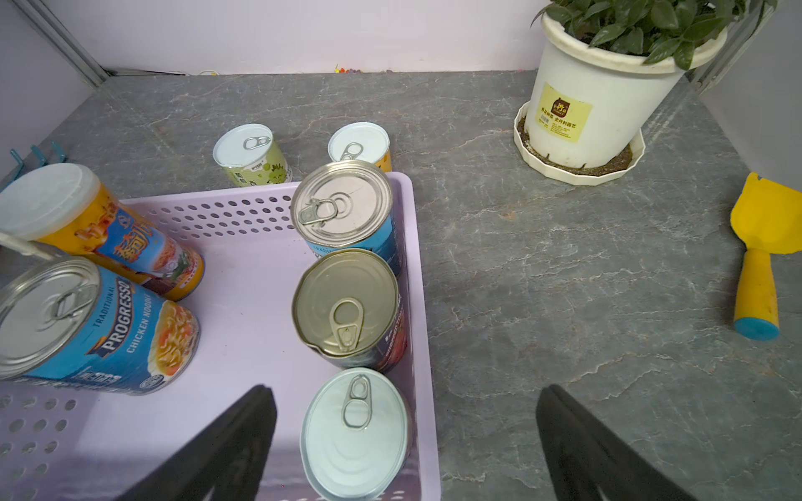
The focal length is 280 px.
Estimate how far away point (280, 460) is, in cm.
24.1
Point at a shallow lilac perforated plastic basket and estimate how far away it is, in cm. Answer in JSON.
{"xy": [82, 442], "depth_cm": 25.6}
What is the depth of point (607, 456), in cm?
6.5
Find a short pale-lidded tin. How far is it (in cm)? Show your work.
Location: (346, 301)
Edge pixels: (293, 321), (401, 304)
Apparent size = sqrt((401 - 293)**2 + (321 - 304)**2) = 109 px
Real size ~ 7.5 cm
Distance from the camera = focal length * real size / apparent size = 280 * 7.5 / 109 = 19.3 cm
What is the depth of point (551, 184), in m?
0.371
